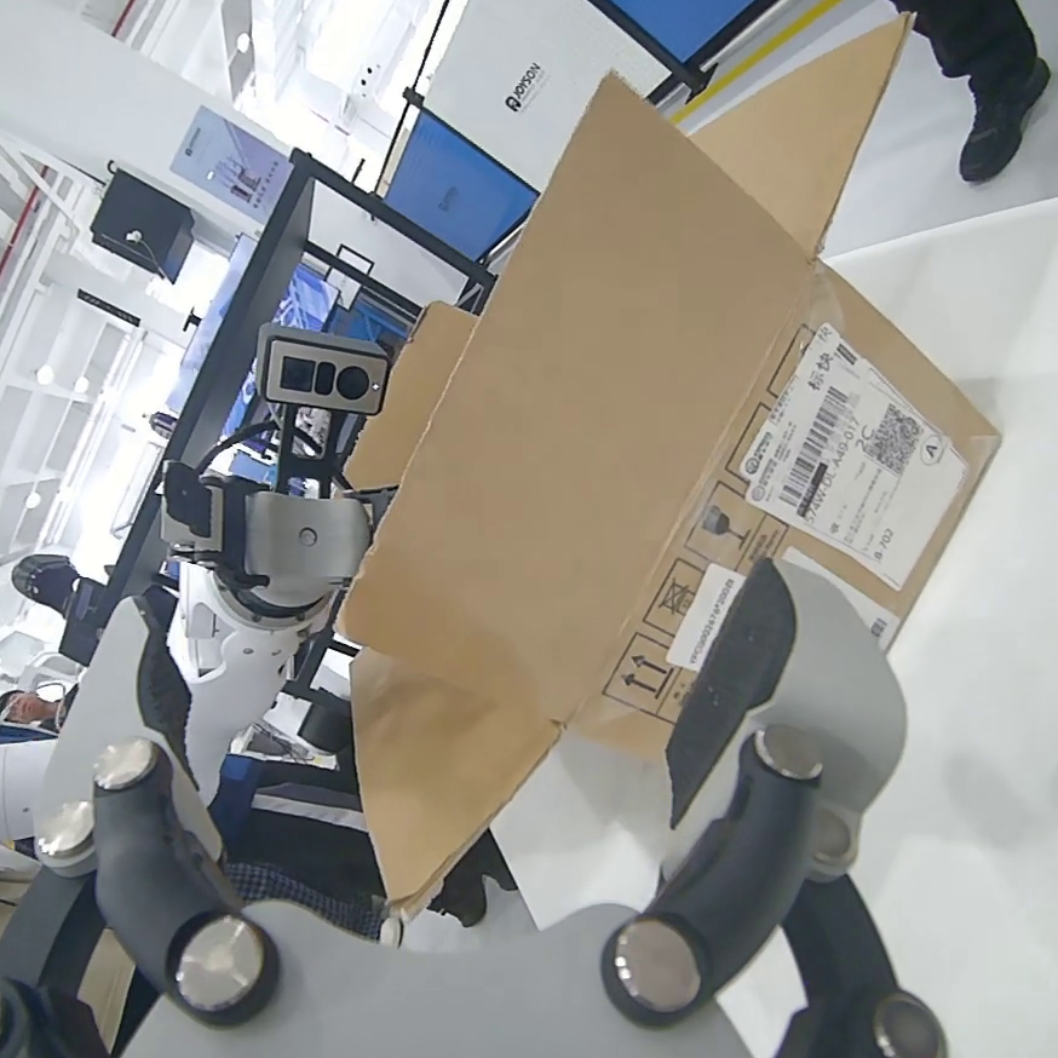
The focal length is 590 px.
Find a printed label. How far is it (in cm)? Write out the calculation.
Position in the image: (841, 461)
Edge pixels: (814, 535), (898, 393)
Size in the image = sqrt((898 - 814)^2 + (535 - 393)^2) = 165 px
Physical size: about 7.9 cm
Distance = focal length * physical size / size in the image = 590 * 7.9 / 165 = 28.2 cm
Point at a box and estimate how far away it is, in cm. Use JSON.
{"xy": [670, 400], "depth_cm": 24.1}
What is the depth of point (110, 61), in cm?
277.5
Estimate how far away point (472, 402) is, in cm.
22.4
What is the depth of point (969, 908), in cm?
23.3
